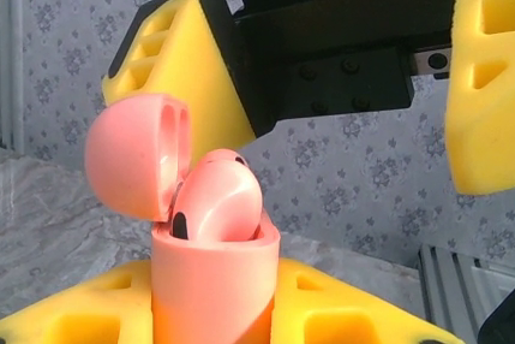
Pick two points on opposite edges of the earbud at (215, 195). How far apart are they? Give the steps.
Physical size ≈ 1.4 cm
Opposite edges: (177, 195), (261, 195)
Apparent size = 261 - 177 = 84 px
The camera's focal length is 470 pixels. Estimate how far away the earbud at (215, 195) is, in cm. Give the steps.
Distance = focal length * physical size / apparent size = 470 * 1.4 / 84 = 7.8 cm
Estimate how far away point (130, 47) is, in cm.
15.5
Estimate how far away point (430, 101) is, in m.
0.65
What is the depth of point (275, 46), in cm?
16.2
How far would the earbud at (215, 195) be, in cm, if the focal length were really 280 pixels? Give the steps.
Distance = focal length * physical size / apparent size = 280 * 1.4 / 84 = 4.7 cm
